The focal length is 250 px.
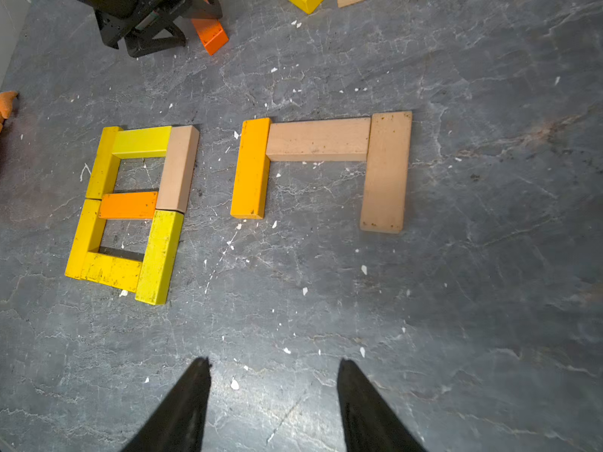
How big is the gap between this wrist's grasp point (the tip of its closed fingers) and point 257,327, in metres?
0.133

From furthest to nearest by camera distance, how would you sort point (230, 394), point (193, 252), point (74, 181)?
point (74, 181) → point (193, 252) → point (230, 394)

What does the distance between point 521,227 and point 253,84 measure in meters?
0.266

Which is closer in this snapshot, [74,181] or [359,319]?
[359,319]

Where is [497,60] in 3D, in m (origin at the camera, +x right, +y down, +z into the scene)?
(0.152, -0.121, 0.216)

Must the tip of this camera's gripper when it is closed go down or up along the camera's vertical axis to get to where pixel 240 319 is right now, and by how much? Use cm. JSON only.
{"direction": "down", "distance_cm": 2.9}

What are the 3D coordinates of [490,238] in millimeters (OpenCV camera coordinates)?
(131, 8, 192)

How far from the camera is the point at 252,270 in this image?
23.2 centimetres

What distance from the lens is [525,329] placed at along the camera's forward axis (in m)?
0.177

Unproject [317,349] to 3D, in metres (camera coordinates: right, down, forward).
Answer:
(0.011, 0.092, 0.205)

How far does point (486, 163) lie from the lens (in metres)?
0.202

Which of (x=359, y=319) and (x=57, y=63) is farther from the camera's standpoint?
(x=57, y=63)

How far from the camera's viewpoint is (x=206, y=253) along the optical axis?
0.816ft

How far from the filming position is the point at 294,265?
0.223 m

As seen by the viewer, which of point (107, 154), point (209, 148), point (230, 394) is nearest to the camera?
point (230, 394)

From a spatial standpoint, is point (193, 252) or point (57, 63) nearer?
point (193, 252)

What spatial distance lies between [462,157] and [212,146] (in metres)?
0.235

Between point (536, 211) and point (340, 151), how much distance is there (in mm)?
139

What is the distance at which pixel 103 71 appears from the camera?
0.362m

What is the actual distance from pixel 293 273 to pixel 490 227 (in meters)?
0.148

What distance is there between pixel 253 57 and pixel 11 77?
1.833 feet

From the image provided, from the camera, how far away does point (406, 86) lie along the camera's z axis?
23.1 cm

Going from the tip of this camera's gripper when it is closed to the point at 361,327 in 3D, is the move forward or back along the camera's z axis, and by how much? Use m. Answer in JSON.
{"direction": "forward", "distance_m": 0.105}

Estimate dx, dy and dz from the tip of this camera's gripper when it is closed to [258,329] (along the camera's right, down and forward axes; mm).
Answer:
(-30, 34, 125)

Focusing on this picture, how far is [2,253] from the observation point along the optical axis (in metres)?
0.346

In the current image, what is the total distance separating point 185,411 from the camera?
6.7cm

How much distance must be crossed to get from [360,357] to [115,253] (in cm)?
28.7
